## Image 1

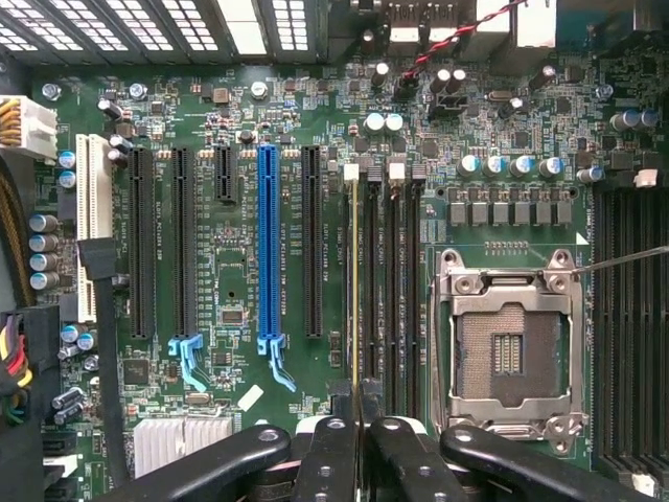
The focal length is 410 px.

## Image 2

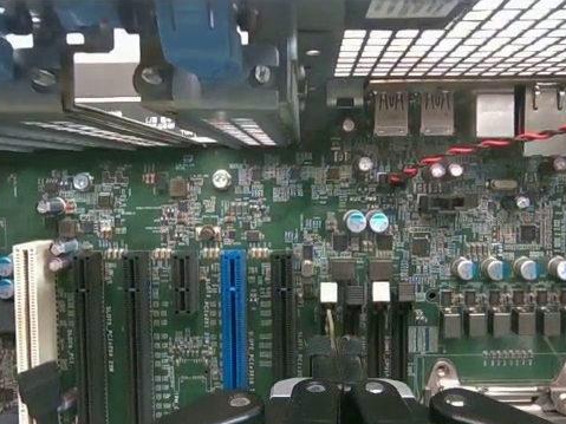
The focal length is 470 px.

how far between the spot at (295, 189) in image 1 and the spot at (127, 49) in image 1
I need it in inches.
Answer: 3.8 in.
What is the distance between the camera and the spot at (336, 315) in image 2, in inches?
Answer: 7.7 in.
